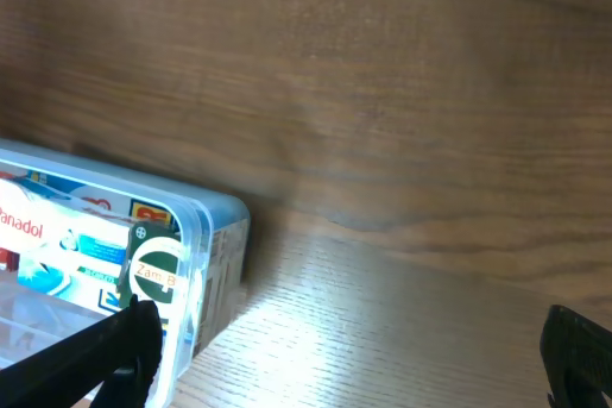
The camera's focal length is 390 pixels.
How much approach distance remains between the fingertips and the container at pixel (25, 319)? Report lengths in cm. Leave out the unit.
17
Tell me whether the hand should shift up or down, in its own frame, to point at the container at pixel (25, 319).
down
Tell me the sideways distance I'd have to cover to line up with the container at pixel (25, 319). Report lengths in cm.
left: 27
